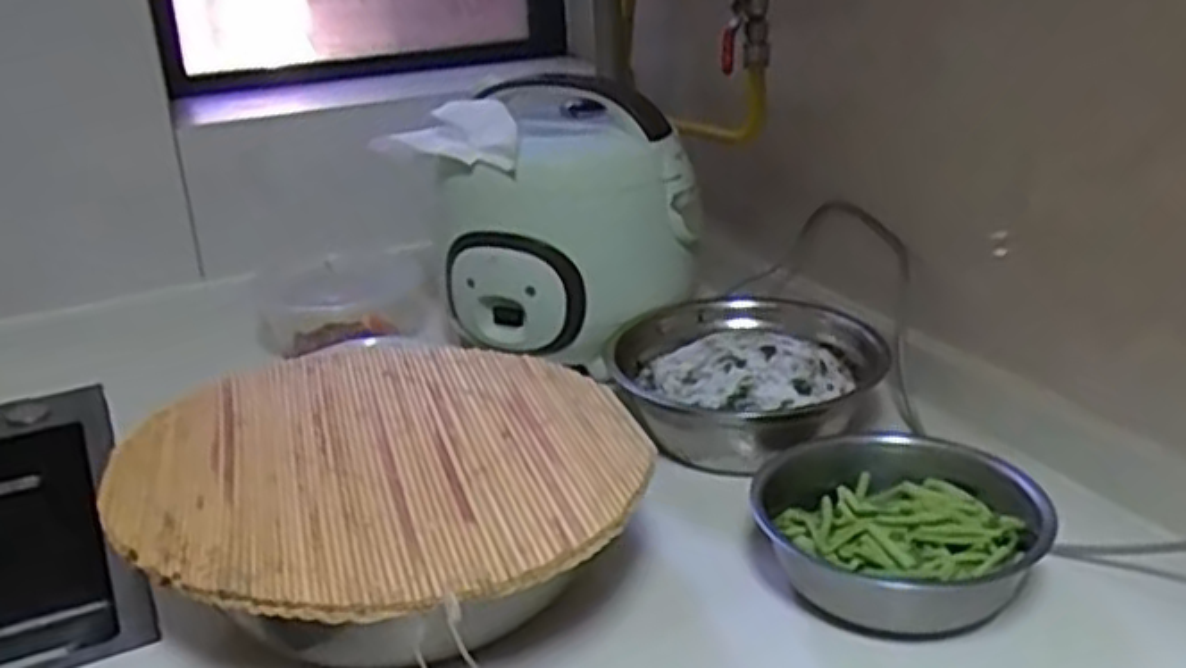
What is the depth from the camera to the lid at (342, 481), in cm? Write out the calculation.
Edges: (102, 531), (651, 439)
Physical span parallel to the image plane ~ 36.6 cm
Span in the image = sqrt((651 - 102)**2 + (531 - 439)**2) = 557 px
Focal length ~ 1080 px
Depth = focal length * physical span / span in the image = 1080 * 36.6 / 557 = 71.0 cm
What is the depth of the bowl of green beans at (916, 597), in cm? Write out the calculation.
Edges: (749, 493), (1055, 543)
Physical span parallel to the image plane ~ 20.6 cm
Span in the image = sqrt((1055 - 749)**2 + (543 - 493)**2) = 310 px
Depth = focal length * physical span / span in the image = 1080 * 20.6 / 310 = 71.8 cm
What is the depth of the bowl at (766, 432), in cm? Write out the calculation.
Edges: (603, 359), (890, 359)
Physical span parallel to the image plane ~ 24.5 cm
Span in the image = 890 - 603 = 287 px
Depth = focal length * physical span / span in the image = 1080 * 24.5 / 287 = 92.2 cm
